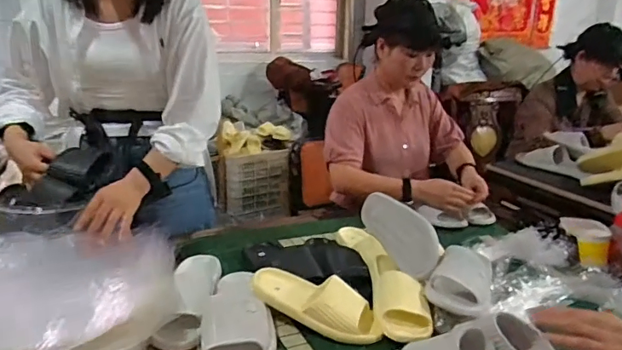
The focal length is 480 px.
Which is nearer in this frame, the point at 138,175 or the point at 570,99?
the point at 138,175

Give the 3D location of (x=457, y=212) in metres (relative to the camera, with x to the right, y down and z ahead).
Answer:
(0.444, 0.113, 1.435)

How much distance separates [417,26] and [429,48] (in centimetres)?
7.7

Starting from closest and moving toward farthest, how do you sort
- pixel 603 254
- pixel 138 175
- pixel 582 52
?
pixel 138 175
pixel 603 254
pixel 582 52

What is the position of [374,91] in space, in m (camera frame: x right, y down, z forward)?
(0.216, -0.283, 1.612)

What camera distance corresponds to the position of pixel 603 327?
604 mm

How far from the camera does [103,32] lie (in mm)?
1078

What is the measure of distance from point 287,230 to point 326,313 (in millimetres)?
503

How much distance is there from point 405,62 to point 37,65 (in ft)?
3.42

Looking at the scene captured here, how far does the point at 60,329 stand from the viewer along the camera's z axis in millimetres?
719

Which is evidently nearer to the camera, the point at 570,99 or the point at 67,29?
the point at 67,29

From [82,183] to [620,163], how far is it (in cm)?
147.2

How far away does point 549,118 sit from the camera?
2.15 meters

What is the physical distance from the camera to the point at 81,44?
1.07 metres

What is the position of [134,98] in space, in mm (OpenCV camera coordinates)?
(-418, -181, 1124)

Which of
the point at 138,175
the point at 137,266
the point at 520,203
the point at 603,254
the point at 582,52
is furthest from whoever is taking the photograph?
the point at 582,52

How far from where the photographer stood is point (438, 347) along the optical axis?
25.63 inches

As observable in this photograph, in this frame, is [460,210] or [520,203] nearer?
[460,210]

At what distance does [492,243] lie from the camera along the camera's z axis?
129.0 cm

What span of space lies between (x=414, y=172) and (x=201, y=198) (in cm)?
78.4

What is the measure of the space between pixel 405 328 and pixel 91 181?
28.92 inches

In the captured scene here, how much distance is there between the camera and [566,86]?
7.332 feet

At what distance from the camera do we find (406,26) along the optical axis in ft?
5.01
